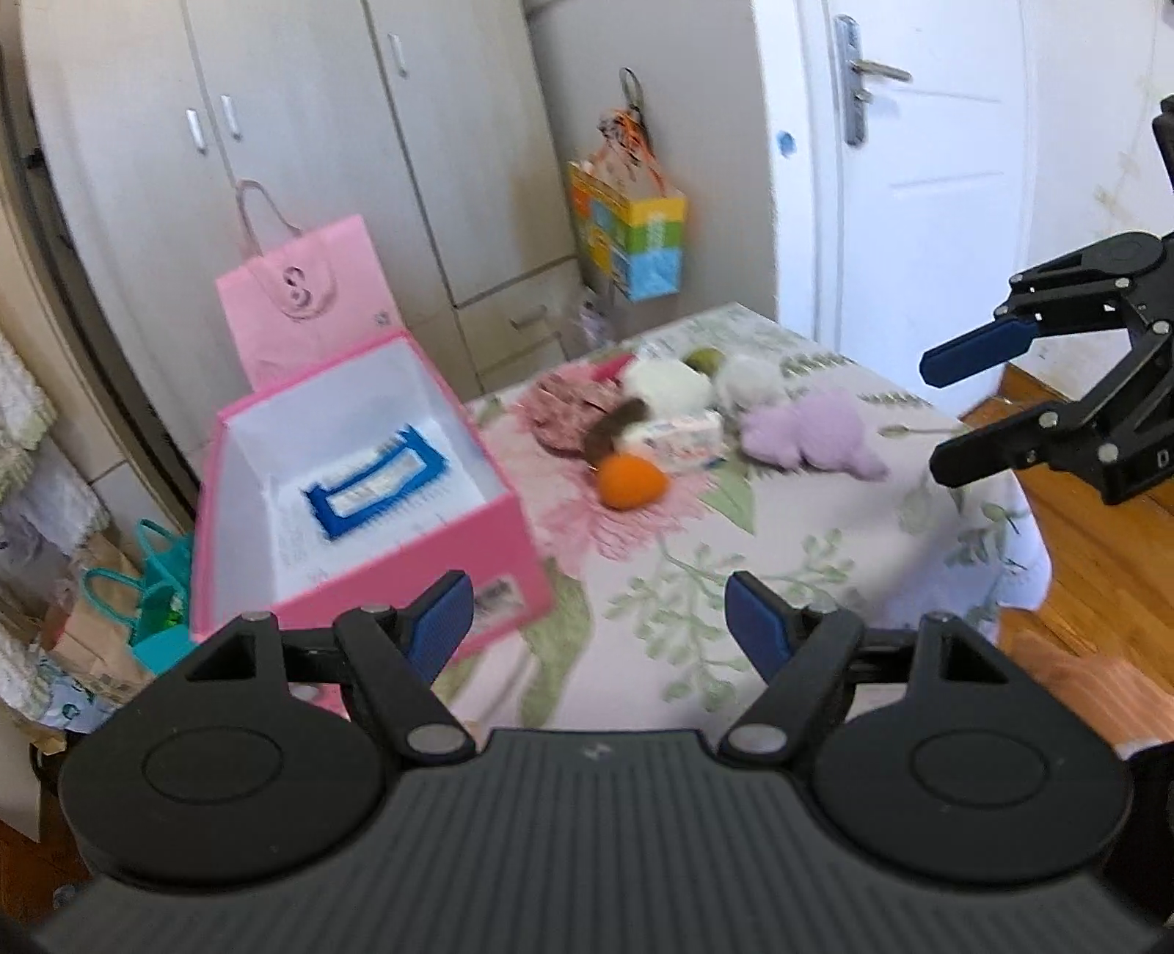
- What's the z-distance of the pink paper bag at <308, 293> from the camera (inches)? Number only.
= 34.5
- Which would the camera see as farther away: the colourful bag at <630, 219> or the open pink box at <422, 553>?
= colourful bag
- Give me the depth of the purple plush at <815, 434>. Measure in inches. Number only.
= 15.6
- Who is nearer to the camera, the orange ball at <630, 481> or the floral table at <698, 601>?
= floral table
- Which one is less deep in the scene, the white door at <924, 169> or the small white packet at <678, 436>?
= small white packet
